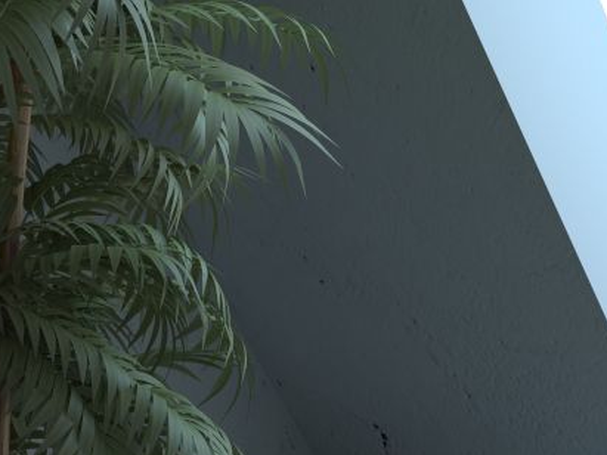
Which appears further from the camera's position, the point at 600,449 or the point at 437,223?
the point at 600,449

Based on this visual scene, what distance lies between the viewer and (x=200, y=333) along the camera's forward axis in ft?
10.6

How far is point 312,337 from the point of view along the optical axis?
10.2 ft

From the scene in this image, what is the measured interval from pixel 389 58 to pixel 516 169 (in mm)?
291

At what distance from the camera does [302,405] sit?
11.1ft

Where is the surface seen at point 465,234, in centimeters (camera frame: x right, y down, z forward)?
(30, 1, 250)

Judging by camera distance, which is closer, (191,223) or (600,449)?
(600,449)

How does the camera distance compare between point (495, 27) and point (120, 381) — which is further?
point (495, 27)

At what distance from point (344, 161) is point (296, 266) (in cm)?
44

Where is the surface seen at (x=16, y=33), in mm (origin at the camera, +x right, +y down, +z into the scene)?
(-259, -175, 1161)

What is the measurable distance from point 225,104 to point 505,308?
1438mm

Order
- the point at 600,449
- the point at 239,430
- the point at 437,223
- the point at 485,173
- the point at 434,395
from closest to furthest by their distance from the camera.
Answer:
the point at 485,173 → the point at 437,223 → the point at 600,449 → the point at 434,395 → the point at 239,430

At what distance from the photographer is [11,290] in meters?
1.52

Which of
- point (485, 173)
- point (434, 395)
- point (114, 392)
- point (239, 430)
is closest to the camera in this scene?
point (114, 392)

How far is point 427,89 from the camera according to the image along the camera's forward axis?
7.52ft

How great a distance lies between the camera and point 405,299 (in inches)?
109

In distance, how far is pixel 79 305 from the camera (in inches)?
67.2

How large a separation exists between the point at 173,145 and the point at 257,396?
776 mm

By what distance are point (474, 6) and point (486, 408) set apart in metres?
1.05

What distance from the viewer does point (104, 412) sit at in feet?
4.62

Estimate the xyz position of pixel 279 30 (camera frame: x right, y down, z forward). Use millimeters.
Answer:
(-31, -262, 1730)

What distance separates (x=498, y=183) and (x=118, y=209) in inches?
32.3

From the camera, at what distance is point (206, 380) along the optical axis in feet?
10.6
